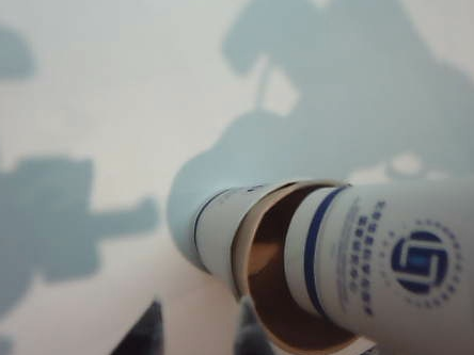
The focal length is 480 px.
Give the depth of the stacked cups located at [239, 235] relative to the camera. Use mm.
210 millimetres.

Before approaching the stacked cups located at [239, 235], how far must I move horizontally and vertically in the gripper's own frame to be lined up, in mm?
Right 5 millimetres, then down 63 millimetres.

